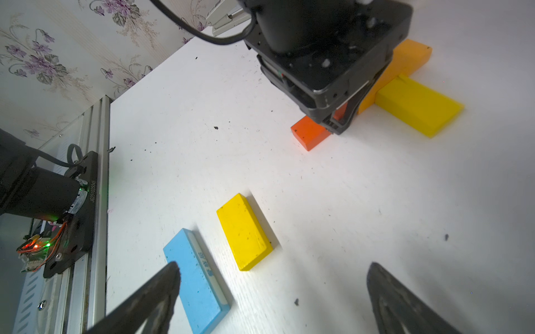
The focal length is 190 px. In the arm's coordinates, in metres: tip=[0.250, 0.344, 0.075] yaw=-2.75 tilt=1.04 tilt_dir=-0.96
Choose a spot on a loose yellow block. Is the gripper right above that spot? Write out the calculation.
Loose yellow block: pixel (244, 231)
Where the gripper would land: (299, 278)
Offset right in the image ≈ -0.044 m
Offset up in the image ≈ 0.034 m
Image right, in the arm's axes = (cos(yaw), sin(yaw)) = (cos(-2.75), sin(-2.75)) = (-0.924, -0.382)
Image up, in the arm's axes = (-sin(yaw), cos(yaw)) = (0.382, -0.924)
Move = offset right · image right + offset up · image up = -0.044 · (-0.924, -0.382) + 0.034 · (0.382, -0.924) = (0.054, -0.015) m
Goal = tip + move = (0.250, 0.344) + (0.054, -0.015) = (0.304, 0.329) m
Distance to move = √(0.054² + (-0.015)²) = 0.056 m
Lined up (within 0.02 m)? 0.056 ≥ 0.02, so no
